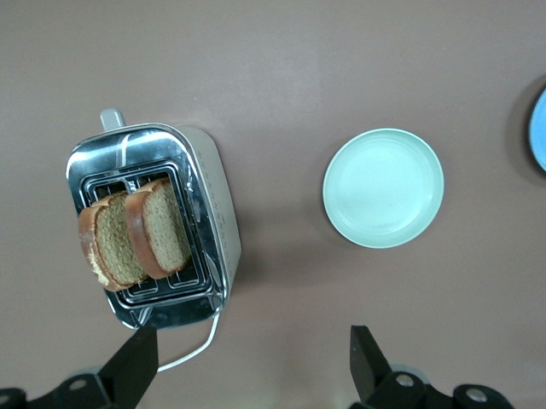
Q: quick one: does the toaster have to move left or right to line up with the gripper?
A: right
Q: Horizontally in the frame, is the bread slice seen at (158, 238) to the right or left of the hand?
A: left
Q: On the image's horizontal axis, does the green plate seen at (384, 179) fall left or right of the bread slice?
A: right
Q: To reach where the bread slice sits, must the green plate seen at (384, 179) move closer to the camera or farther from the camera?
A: closer
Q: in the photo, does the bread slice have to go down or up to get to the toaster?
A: up
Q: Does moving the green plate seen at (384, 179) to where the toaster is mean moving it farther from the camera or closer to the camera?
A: closer
